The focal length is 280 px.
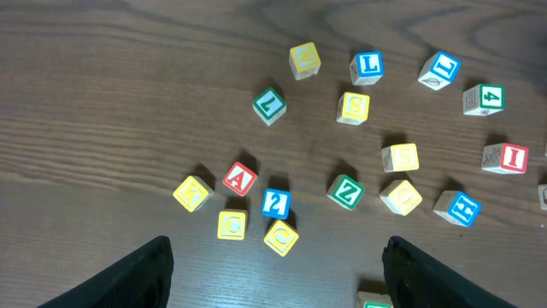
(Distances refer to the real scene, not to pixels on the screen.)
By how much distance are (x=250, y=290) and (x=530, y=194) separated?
1.205 feet

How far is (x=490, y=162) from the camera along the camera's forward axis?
0.335 m

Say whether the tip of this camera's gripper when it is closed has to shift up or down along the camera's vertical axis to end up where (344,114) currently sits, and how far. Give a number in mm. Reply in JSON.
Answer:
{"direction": "up", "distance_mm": 80}

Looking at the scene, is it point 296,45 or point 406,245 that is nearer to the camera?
point 406,245

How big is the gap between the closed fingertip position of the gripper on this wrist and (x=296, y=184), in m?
0.251

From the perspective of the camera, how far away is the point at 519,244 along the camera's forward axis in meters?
0.339

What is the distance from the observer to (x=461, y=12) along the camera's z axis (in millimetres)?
370

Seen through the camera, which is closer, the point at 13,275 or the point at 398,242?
the point at 398,242

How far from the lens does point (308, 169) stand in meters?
0.347

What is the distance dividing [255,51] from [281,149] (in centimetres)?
13.3

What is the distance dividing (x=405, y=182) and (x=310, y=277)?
0.158 meters

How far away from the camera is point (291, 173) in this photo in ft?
1.136

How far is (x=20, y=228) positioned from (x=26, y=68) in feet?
0.672

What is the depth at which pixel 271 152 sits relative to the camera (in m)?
0.349

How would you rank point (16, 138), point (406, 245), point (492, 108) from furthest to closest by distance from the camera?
point (16, 138) > point (492, 108) > point (406, 245)

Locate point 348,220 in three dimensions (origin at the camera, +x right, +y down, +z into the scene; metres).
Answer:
(0.089, 0.081, 0.341)

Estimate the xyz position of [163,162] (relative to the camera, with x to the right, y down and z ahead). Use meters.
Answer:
(-0.140, 0.010, 0.347)

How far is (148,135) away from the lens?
0.350 metres

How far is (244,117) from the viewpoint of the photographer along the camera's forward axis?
35.3 centimetres

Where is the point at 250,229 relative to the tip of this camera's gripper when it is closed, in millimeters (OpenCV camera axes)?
(-29, 58, 244)

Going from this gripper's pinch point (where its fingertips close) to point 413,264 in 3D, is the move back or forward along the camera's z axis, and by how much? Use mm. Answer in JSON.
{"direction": "back", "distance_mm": 20}

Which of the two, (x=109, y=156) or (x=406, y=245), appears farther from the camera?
(x=109, y=156)

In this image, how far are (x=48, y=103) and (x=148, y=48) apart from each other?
5.75 inches

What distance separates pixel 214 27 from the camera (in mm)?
366

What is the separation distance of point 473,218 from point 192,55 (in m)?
0.392

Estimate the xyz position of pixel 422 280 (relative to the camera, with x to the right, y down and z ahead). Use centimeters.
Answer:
(3.8, 3.3, 7.1)

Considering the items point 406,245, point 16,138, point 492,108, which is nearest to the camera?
point 406,245
